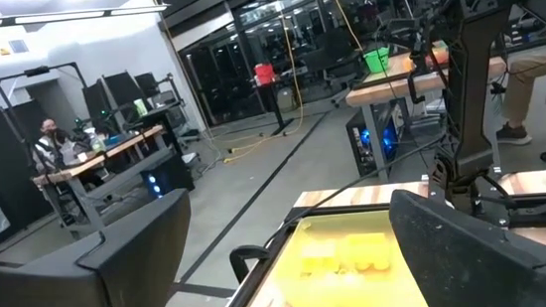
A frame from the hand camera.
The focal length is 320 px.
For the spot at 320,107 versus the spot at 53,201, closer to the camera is the spot at 53,201.
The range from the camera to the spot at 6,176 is 3.7 meters.
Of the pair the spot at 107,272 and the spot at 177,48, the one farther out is the spot at 177,48.
